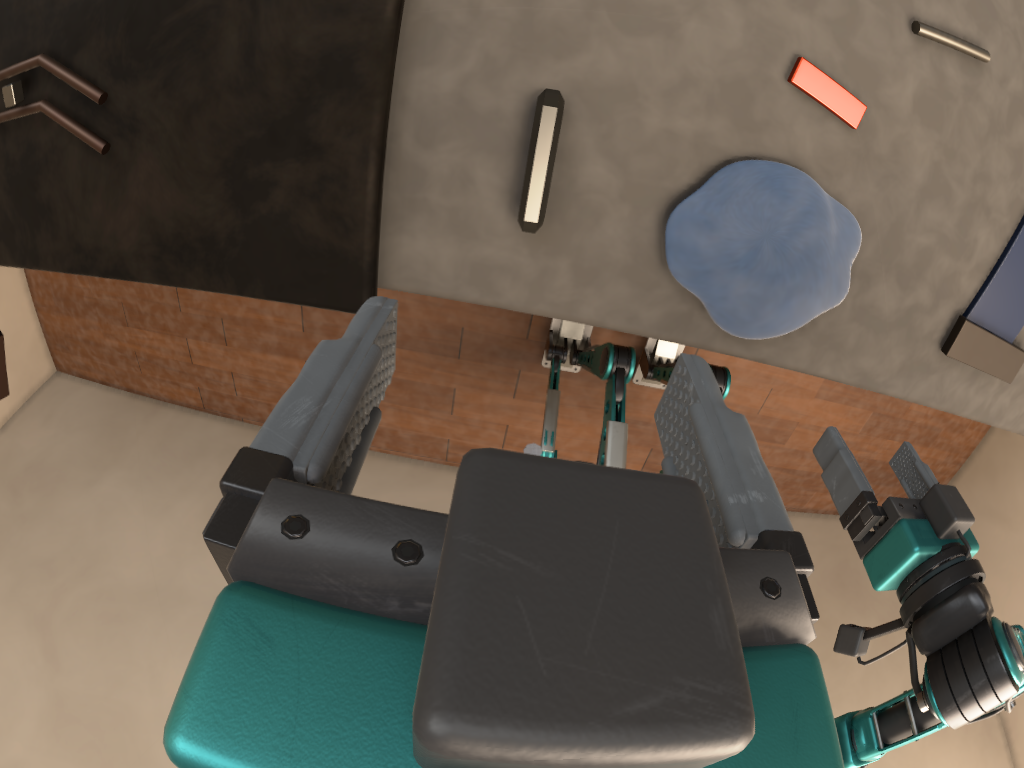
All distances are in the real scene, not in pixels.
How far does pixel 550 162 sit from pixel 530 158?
1.8 centimetres

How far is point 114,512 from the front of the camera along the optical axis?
46.45 inches

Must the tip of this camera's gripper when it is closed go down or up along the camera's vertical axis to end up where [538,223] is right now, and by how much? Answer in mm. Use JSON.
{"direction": "up", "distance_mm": 137}

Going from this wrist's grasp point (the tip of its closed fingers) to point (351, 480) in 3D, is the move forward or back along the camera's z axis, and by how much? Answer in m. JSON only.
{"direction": "back", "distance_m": 0.042}

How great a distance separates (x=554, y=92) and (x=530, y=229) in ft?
0.427

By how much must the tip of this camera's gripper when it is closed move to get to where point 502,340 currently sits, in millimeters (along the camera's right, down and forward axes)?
(-35, -117, 1210)

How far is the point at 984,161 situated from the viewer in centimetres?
32.5

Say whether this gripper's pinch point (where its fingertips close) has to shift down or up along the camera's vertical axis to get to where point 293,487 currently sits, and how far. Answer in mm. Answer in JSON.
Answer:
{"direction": "down", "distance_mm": 25}

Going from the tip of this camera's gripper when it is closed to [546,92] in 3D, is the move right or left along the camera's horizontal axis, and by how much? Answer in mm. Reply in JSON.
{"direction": "right", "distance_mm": 23}

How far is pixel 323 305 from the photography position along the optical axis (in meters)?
0.484

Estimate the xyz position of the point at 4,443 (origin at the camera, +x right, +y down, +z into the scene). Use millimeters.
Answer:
(-2136, 250, 1190)

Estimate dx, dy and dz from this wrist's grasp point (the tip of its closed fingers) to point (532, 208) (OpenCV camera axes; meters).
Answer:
(0.010, -0.147, 0.247)

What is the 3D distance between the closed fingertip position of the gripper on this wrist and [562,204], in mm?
324

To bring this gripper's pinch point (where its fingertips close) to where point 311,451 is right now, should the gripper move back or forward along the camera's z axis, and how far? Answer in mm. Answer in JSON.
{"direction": "back", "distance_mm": 67}

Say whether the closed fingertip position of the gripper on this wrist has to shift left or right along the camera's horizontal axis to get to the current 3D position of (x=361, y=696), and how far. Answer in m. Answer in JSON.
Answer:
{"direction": "left", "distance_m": 0.026}

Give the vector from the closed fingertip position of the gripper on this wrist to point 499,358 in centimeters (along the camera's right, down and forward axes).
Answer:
(-4.4, -6.7, 124.7)

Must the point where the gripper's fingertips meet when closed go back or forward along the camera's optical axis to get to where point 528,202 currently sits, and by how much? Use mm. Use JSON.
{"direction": "forward", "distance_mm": 244}

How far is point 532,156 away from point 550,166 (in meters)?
0.018

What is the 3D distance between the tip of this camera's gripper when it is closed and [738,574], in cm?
10.0

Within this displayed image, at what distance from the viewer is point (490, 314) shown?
1.321 meters
